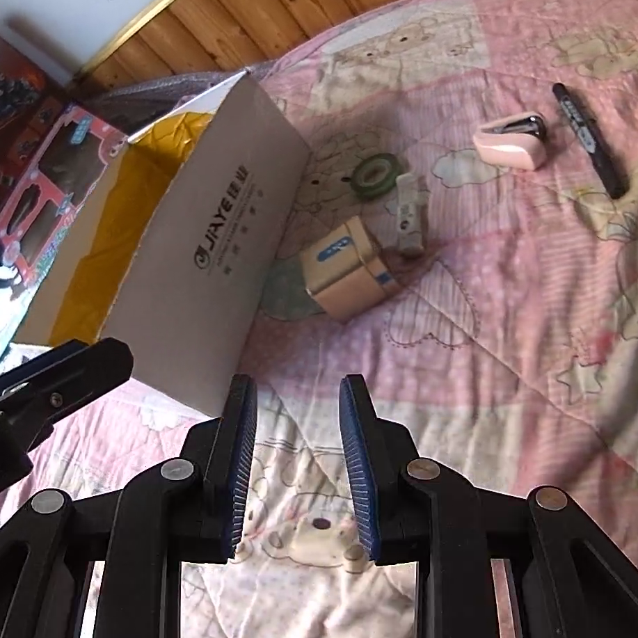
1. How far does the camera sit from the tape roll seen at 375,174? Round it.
0.37m
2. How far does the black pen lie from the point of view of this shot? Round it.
0.25m
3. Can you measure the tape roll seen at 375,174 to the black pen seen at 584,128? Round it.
0.19m
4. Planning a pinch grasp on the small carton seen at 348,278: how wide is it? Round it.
0.05m
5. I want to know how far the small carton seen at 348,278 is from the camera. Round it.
0.28m
